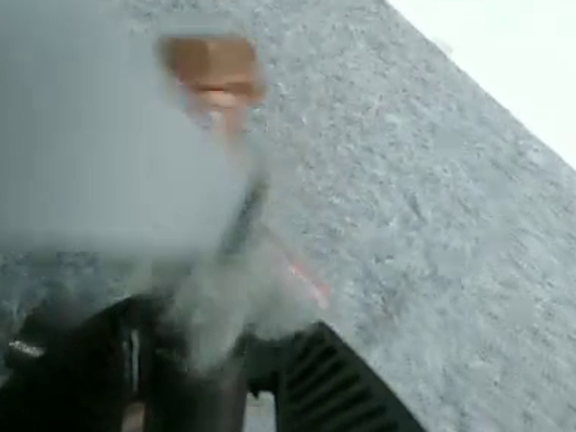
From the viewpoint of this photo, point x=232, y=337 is 116 millimeters away.
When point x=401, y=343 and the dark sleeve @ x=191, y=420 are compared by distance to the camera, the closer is the dark sleeve @ x=191, y=420.
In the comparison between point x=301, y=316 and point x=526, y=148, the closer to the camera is point x=301, y=316.
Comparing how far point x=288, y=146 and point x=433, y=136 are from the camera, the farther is point x=433, y=136.
